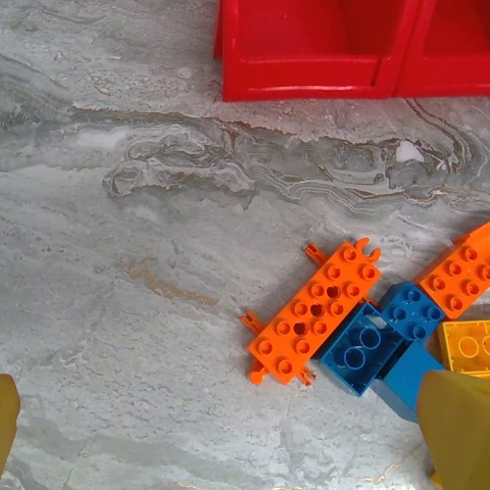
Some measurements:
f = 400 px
Suppose a half-photo thumbnail must include the orange arch. Which half, left or right, should it show? -> right
Should the operator aim the camera further right or left to frame the orange arch in the middle? -> right
On which side of the blue block at (410, 311), left or right as the camera sees it, should a brace go so it doesn't tip when the gripper pulls it sideways? -> left
